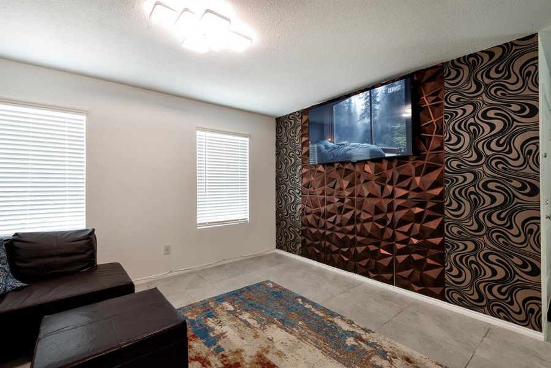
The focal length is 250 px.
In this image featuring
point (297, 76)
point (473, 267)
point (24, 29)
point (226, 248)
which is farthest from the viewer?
point (226, 248)

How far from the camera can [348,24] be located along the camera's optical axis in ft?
6.59

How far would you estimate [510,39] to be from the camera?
2.19 metres

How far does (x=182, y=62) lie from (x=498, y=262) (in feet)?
12.0

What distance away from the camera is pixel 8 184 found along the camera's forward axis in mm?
2531

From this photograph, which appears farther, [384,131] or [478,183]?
[384,131]

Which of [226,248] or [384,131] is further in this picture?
[226,248]

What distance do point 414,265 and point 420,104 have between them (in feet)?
6.01

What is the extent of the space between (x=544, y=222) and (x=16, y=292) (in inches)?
171

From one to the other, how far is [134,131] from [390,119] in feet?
10.6

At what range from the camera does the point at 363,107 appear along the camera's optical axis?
3232 mm

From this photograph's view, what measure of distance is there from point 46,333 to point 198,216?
2.43m

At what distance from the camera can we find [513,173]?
7.24 feet

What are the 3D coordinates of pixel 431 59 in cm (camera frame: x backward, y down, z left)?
(-257, -129, -161)

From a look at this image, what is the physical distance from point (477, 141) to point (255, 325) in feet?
8.97

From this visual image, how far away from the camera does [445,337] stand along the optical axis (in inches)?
84.2

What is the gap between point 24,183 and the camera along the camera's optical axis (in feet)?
8.55

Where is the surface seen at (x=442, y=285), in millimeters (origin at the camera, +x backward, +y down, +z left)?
(-2652, 1080, -1778)

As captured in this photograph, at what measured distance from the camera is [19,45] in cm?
228

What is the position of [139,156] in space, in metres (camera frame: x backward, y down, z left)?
(-3.29, -0.36, 1.80)

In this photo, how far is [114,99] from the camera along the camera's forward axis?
312 cm

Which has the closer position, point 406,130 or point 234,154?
point 406,130

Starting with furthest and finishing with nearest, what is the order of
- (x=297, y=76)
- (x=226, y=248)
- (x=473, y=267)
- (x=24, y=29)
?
(x=226, y=248)
(x=297, y=76)
(x=473, y=267)
(x=24, y=29)
